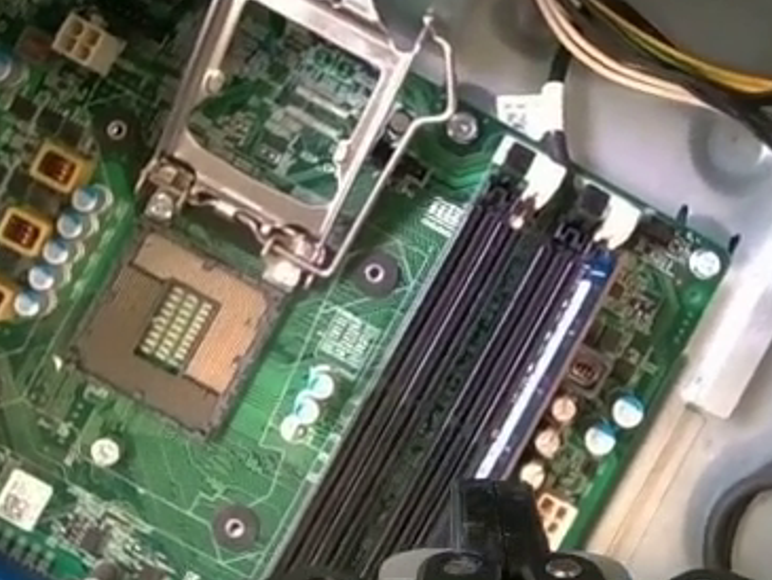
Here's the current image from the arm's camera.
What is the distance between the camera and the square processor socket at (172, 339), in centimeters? Approximately 21.2 cm.
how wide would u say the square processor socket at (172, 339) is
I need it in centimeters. Approximately 4.0 cm.
